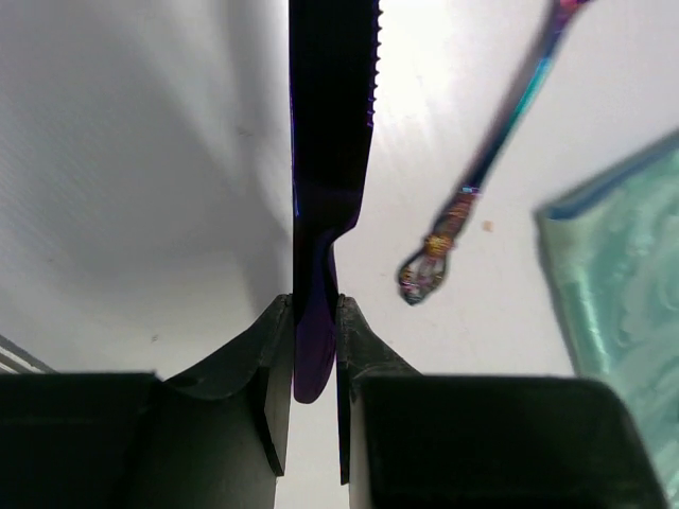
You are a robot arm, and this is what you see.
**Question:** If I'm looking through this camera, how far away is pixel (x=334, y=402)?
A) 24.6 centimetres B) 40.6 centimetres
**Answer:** A) 24.6 centimetres

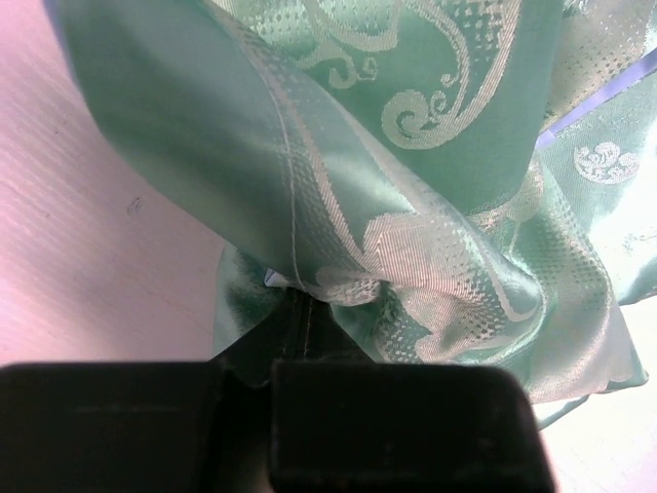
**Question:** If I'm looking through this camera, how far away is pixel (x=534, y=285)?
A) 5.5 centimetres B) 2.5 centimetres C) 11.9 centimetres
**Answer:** C) 11.9 centimetres

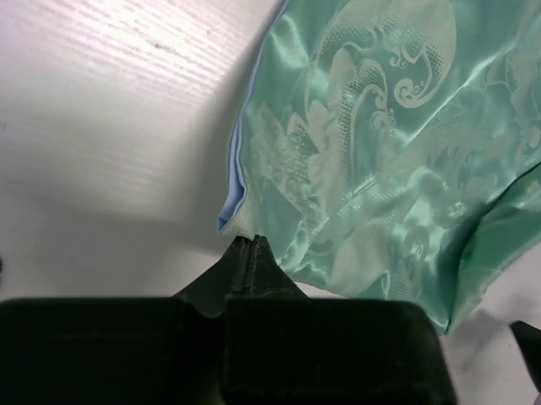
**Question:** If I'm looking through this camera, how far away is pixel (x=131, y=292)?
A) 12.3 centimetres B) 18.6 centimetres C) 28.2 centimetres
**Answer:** B) 18.6 centimetres

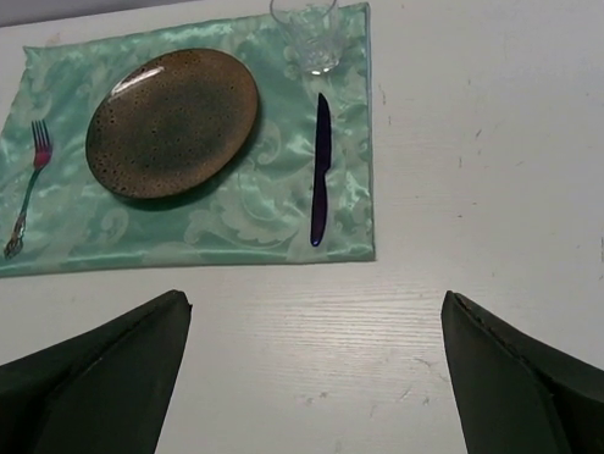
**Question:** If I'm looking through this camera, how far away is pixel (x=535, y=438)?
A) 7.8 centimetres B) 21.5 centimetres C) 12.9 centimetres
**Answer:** A) 7.8 centimetres

